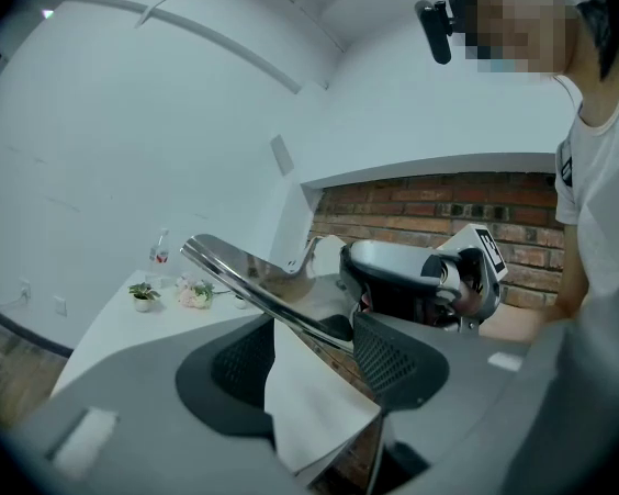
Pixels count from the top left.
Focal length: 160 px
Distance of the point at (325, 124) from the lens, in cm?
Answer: 84.9 cm
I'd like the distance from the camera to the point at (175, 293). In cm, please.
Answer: 52.1 cm
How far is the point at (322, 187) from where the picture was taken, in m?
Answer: 0.871 m
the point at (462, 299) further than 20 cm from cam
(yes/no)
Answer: no
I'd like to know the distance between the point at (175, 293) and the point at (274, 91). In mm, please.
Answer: 1273 mm
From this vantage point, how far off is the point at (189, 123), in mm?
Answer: 615 mm
